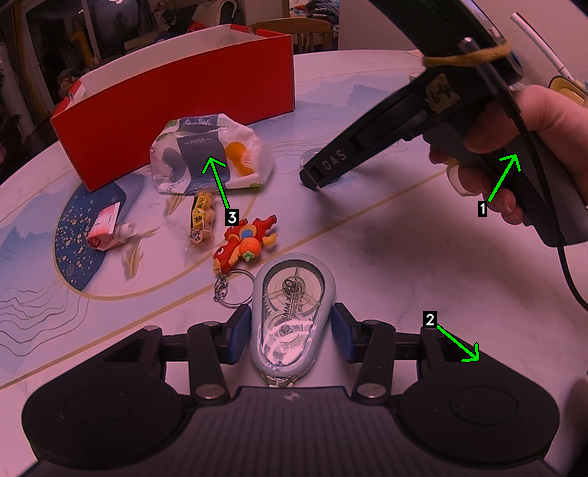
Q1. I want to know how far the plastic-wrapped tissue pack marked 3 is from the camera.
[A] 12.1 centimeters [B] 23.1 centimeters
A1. B

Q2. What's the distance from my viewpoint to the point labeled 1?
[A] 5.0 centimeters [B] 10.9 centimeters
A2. B

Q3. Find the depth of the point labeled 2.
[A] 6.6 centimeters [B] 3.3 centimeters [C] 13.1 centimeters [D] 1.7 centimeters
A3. A

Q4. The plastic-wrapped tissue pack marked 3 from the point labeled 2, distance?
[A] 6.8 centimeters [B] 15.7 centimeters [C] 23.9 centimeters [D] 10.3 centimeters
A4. C

